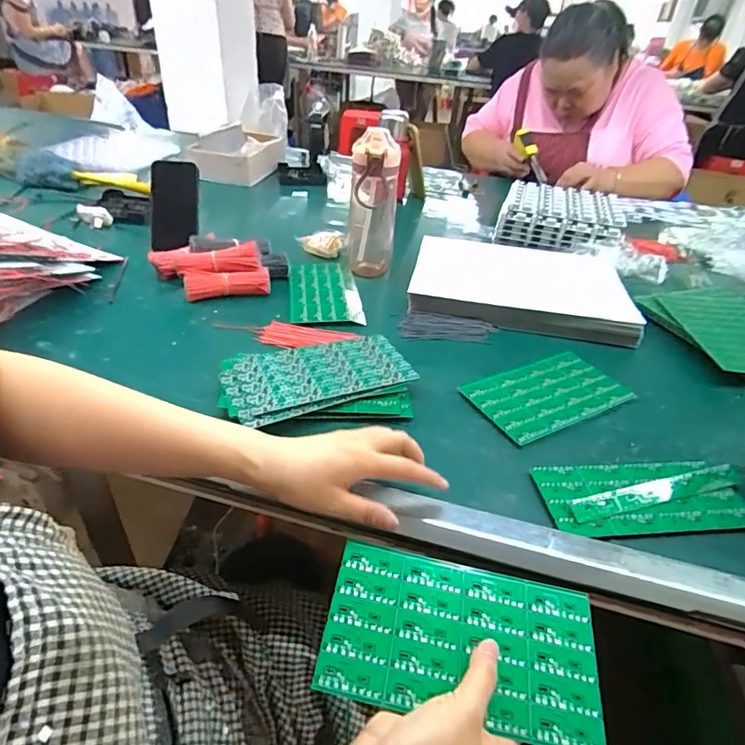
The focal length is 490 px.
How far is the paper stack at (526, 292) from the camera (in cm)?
79.0
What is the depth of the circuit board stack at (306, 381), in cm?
55.7
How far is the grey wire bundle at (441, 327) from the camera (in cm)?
68.8
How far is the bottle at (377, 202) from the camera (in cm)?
77.5
